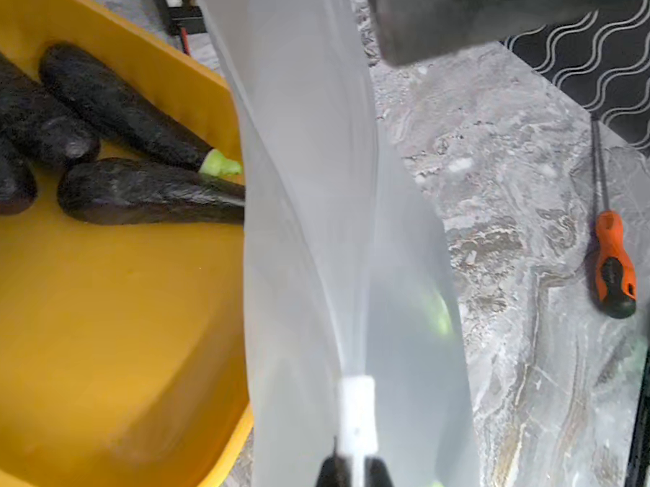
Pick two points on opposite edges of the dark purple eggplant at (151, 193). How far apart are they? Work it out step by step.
Actual size ≈ 3.9 cm
Edge pixels: (151, 161), (151, 222)
Size in pixels = 222 - 161 = 61 px
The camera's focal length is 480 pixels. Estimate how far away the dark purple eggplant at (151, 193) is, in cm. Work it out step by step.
Distance from the camera = focal length · actual size / size in pixels = 480 · 3.9 / 61 = 30.7 cm
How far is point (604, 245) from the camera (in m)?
0.482
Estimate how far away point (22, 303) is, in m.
0.300
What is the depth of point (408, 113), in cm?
49.3
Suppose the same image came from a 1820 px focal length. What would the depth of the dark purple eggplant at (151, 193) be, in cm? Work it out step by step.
Distance from the camera = focal length · actual size / size in pixels = 1820 · 3.9 / 61 = 116.4 cm
